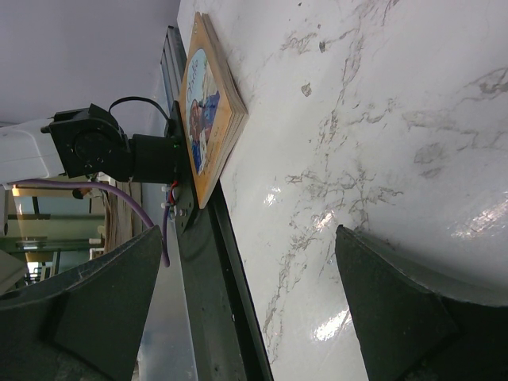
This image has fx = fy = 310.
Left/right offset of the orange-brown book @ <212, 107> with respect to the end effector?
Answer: Left: 36 millimetres
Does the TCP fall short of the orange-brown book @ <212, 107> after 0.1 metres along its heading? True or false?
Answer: True
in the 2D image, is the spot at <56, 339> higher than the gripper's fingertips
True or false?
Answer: False
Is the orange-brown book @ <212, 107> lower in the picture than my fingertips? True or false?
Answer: False
